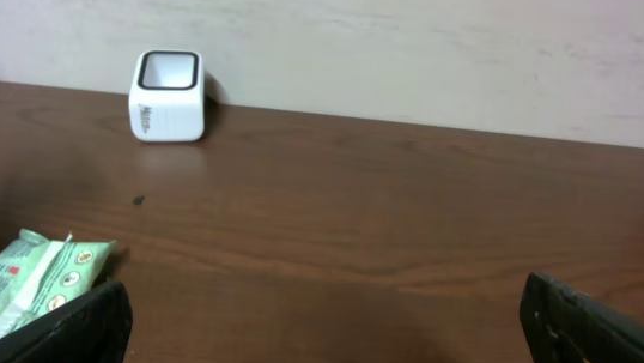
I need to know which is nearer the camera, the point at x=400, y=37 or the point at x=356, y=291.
The point at x=356, y=291
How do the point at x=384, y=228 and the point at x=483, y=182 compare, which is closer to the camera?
The point at x=384, y=228
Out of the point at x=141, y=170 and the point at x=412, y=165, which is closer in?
The point at x=141, y=170
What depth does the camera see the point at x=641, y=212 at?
46.3 cm
